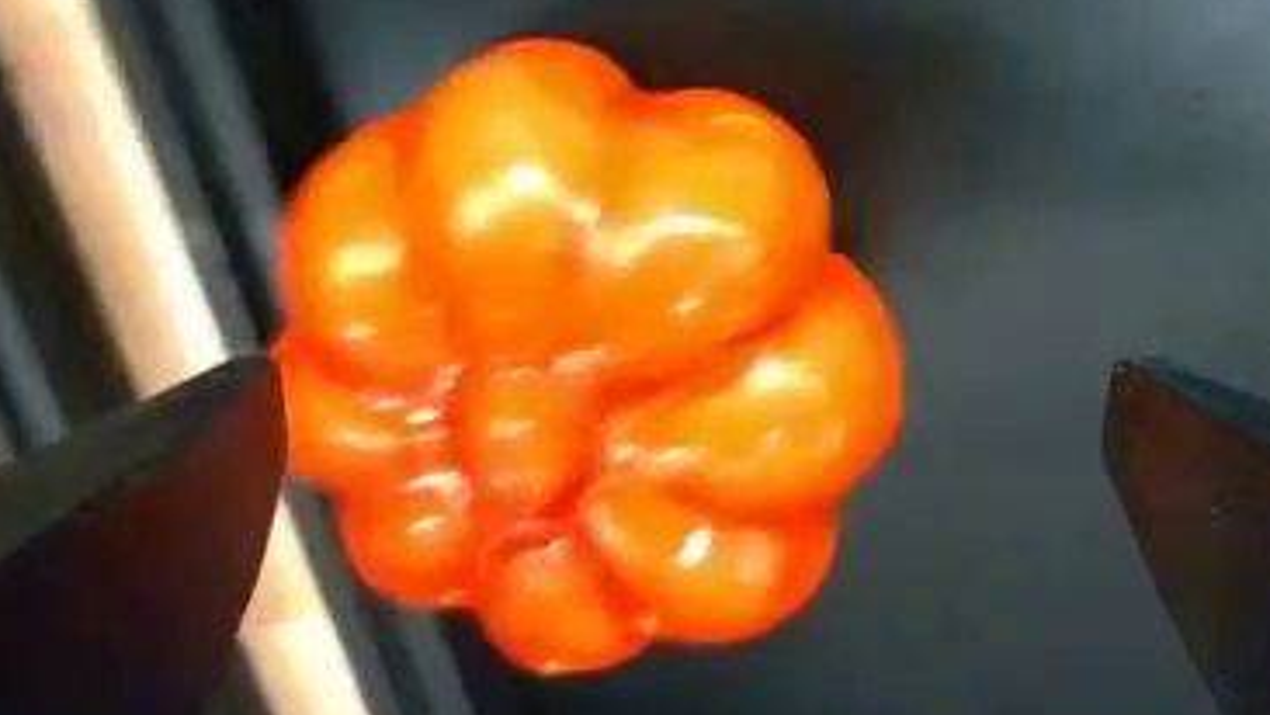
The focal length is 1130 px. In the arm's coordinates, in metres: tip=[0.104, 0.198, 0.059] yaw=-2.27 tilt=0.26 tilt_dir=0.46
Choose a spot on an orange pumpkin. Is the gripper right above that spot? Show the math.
Orange pumpkin: pixel (588, 348)
Going straight down, the gripper lands at: (734, 360)
Error right in the picture ≈ -0.015 m
Error up in the picture ≈ 0.001 m
Picture right, in the arm's axes = (cos(yaw), sin(yaw)) = (cos(-2.27), sin(-2.27)) = (-0.644, -0.765)
Picture up, in the arm's axes = (-sin(yaw), cos(yaw)) = (0.765, -0.644)
Move = error right × picture right + error up × picture up = -0.015 × (-0.644, -0.765) + 0.001 × (0.765, -0.644) = (0.010, 0.011) m
Target = tip + move = (0.104, 0.198) + (0.010, 0.011) = (0.114, 0.209) m
Distance to move = √(0.010² + 0.011²) = 0.015 m
Lined up (within 0.02 m)? 0.015 < 0.02, so yes
